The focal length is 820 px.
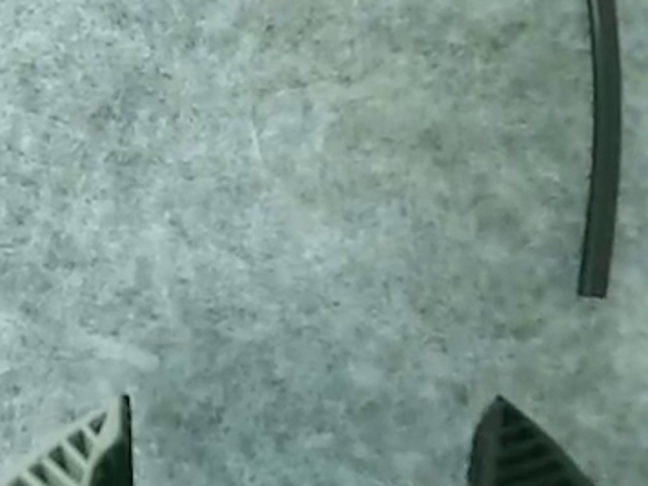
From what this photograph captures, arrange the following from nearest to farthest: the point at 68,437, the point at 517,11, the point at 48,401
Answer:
the point at 68,437, the point at 48,401, the point at 517,11

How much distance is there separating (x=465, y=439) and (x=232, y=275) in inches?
2.15

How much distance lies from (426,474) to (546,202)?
0.059 m

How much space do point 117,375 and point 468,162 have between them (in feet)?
0.268

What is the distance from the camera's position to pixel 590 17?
0.175 m

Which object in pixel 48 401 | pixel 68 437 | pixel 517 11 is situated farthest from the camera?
pixel 517 11

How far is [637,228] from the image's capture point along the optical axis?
173 millimetres

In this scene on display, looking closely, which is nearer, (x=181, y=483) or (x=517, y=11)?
(x=181, y=483)

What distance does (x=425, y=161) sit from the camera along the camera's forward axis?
0.170 m

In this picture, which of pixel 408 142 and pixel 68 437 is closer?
pixel 68 437

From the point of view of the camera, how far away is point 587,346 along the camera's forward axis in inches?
6.58

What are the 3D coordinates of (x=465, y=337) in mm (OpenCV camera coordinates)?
(27, 19, 164)

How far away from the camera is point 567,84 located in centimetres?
17.6

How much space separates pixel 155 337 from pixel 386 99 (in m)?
0.067

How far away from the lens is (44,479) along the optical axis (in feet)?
0.329

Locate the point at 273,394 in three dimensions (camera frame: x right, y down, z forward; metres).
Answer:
(-0.010, 0.029, 0.158)

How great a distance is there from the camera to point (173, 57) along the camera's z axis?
167 millimetres

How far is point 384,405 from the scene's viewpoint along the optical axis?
160mm

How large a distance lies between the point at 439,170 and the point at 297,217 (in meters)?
0.030

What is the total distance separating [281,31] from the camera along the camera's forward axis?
0.561 feet

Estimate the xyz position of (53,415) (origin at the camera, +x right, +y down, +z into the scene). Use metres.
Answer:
(-0.052, 0.033, 0.152)

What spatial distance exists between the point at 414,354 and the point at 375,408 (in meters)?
0.013

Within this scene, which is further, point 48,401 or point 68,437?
point 48,401
